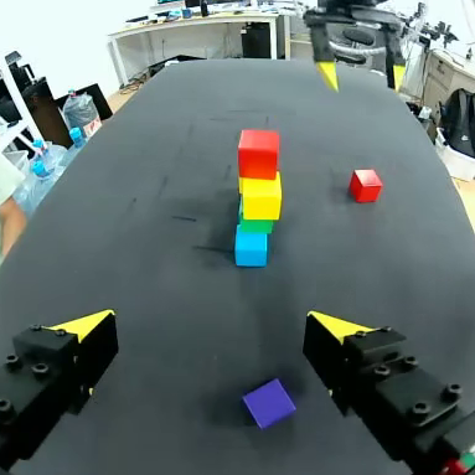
What's the 3D distance the red cube at (259, 145) to the yellow cube at (262, 195)?

3.9 cm.

Looking at the picture, what's the actual width of the red cube at (259, 145)?

3.1 cm.

